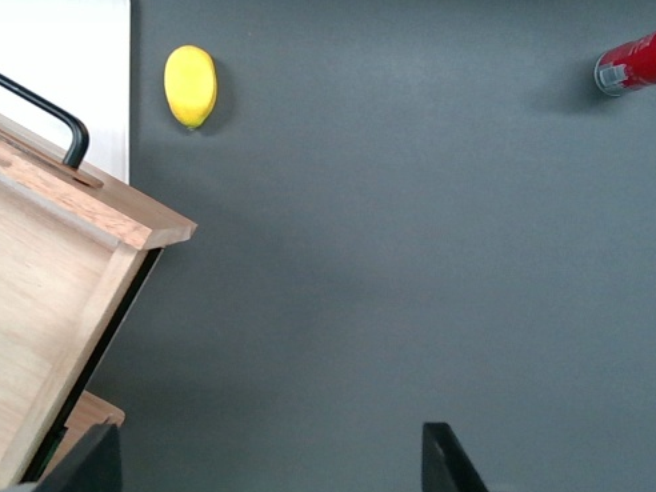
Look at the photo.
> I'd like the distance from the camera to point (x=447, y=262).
Somewhere near 619 millimetres.
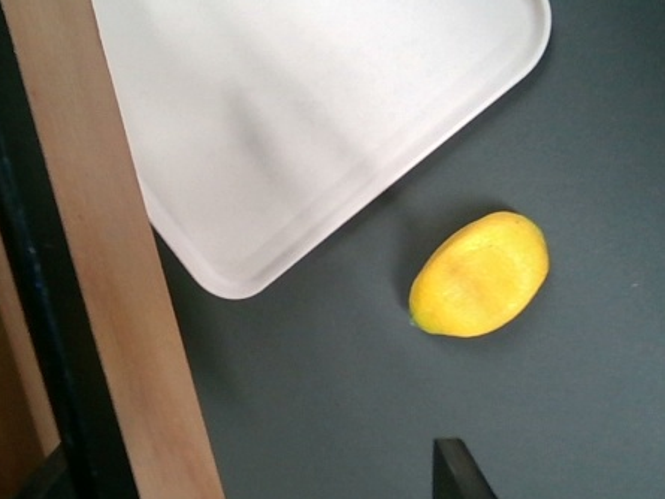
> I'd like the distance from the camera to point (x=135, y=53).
Somewhere near 372 millimetres.
